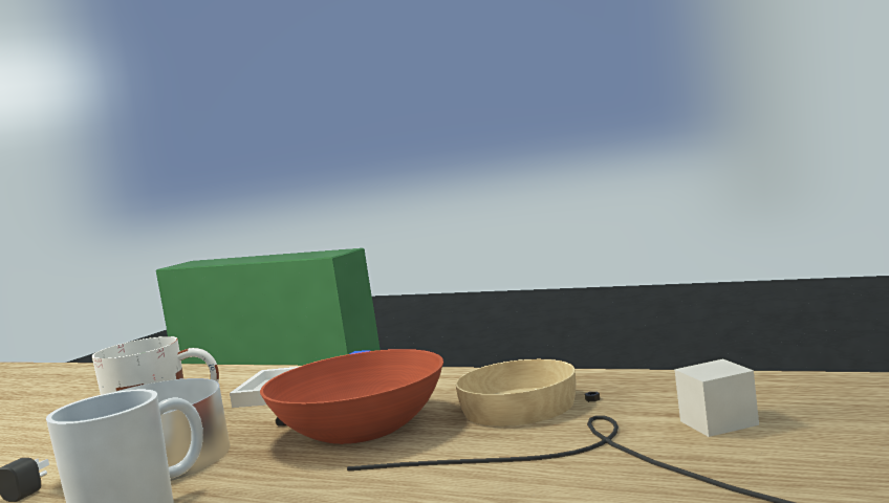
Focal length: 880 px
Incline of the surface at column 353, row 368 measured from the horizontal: 63°
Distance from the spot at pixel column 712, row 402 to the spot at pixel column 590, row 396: 15.7 centimetres
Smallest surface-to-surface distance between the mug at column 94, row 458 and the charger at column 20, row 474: 10.5 centimetres
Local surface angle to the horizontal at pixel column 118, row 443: 88°
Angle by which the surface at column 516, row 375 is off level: 83°
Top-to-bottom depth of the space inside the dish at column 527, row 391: 2.9 centimetres
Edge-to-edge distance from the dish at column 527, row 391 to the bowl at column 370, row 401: 1.8 centimetres
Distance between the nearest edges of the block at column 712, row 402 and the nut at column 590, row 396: 10.5 centimetres
